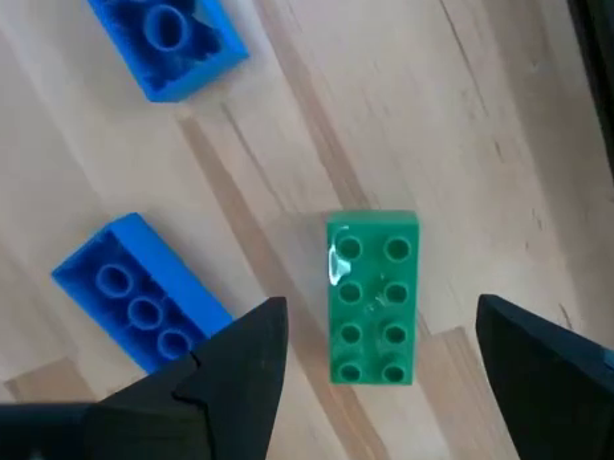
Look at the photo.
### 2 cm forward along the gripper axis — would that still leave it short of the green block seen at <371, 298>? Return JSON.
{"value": true}

